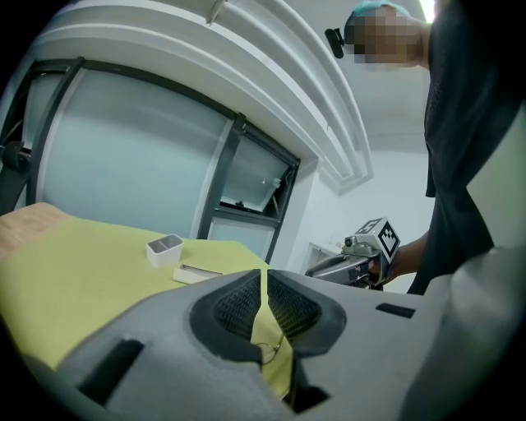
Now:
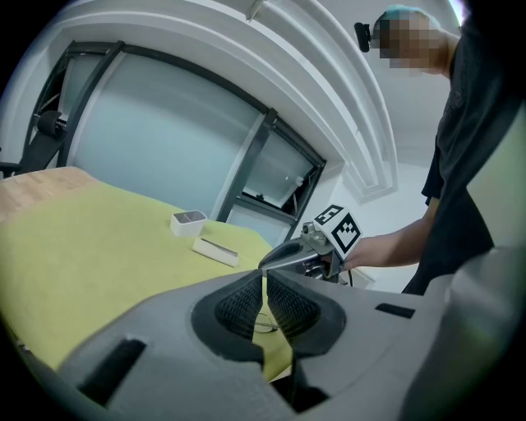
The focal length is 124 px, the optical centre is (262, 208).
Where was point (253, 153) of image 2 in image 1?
[225, 161]
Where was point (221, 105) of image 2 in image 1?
[187, 115]
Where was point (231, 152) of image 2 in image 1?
[202, 163]
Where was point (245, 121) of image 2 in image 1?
[213, 129]
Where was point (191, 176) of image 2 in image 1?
[163, 194]
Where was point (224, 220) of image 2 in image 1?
[205, 237]
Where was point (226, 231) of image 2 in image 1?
[208, 249]
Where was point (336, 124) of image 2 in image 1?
[306, 122]
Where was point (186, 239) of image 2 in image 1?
[166, 269]
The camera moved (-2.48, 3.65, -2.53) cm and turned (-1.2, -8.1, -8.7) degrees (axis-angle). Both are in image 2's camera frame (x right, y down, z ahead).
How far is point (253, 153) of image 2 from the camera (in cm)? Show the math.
Same point in image 1: (225, 161)
Lens distortion: small
Without the rotation = (225, 161) rotated by (1.2, 8.1, 8.7) degrees = (251, 156)
Parallax in y = 156 - 153 = 3 px, too small to triangulate
Depth by eye ≈ 103.2 cm
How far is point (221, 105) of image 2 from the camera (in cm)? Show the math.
Same point in image 1: (187, 115)
Lens distortion: too large to triangulate
Depth by eye ≈ 84.7 cm
